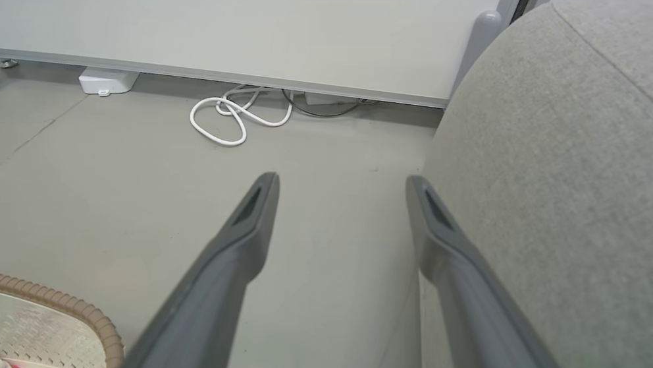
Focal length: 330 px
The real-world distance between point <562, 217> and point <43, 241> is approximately 57 centimeters.
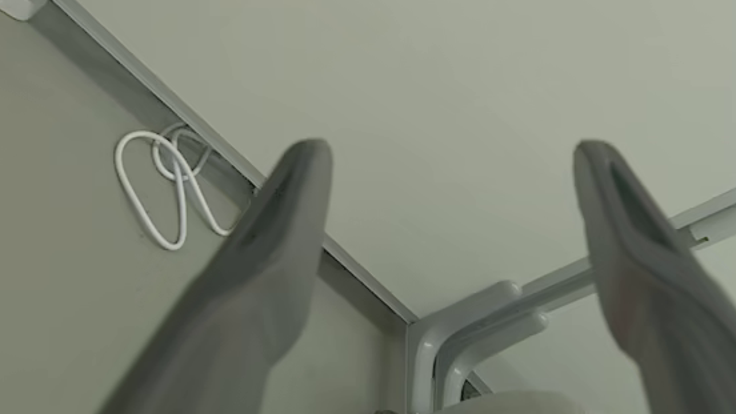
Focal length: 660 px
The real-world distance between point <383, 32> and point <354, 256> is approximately 35 centimeters.
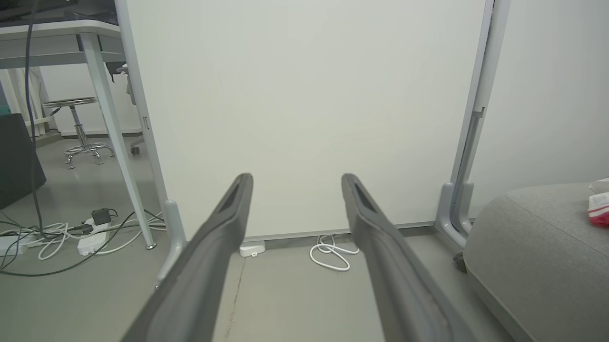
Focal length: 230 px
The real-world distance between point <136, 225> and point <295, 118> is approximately 91 centimeters.
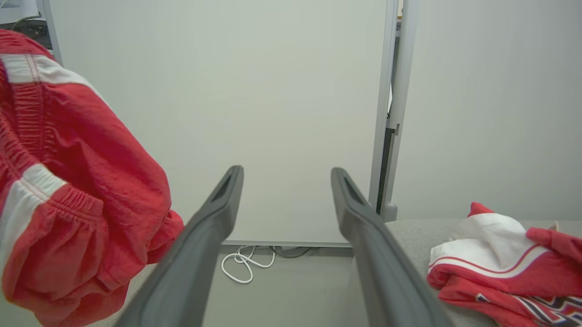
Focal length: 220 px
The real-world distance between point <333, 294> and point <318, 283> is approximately 6 centimeters.
